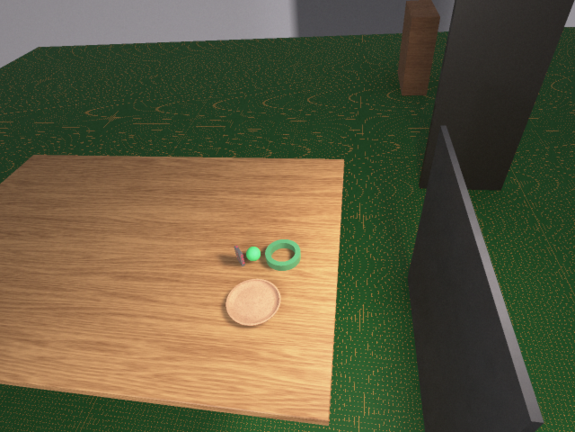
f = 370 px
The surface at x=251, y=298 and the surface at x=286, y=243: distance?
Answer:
21 cm
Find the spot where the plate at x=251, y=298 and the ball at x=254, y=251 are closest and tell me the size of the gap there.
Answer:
7 cm
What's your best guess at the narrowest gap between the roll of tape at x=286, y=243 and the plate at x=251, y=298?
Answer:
5 cm
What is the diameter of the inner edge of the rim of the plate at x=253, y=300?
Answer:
14 cm
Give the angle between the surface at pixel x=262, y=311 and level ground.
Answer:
1°
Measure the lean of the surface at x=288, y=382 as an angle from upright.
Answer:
90°
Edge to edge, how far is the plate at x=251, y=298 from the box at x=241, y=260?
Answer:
7 cm
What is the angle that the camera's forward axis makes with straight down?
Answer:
48°
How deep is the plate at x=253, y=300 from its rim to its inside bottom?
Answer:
1 cm
